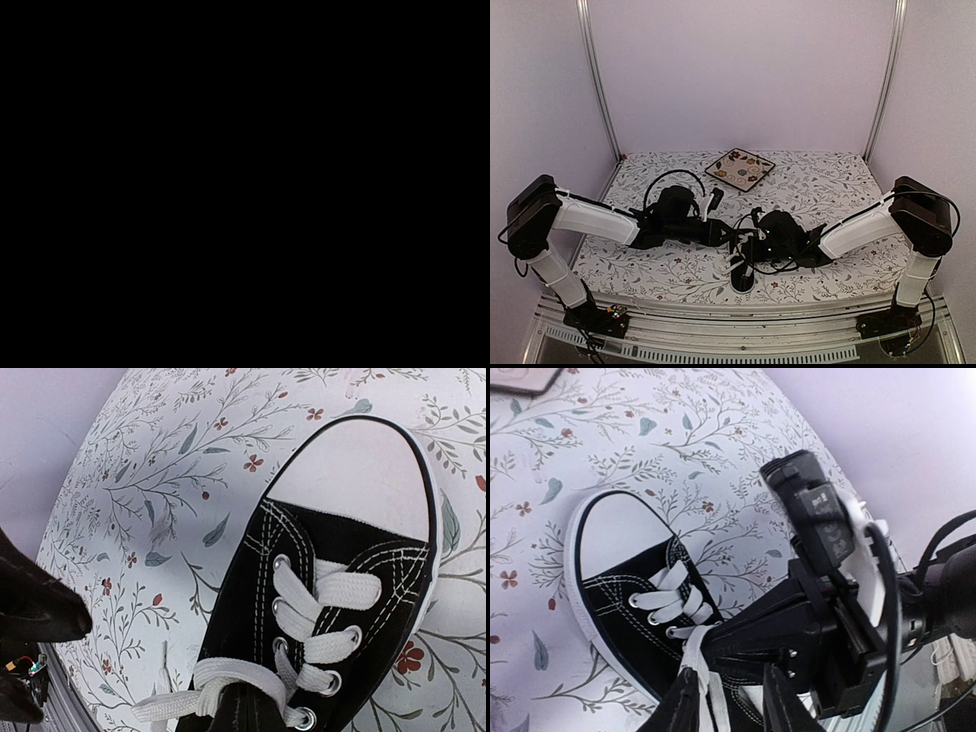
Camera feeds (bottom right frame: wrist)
For the fingertips to be even with the cloth near (642, 436), the arm must advance 20.6 centimetres.
The planar move that aligns the end effector with the cloth near (642, 436) is 9.3 centimetres left and 8.6 centimetres up.
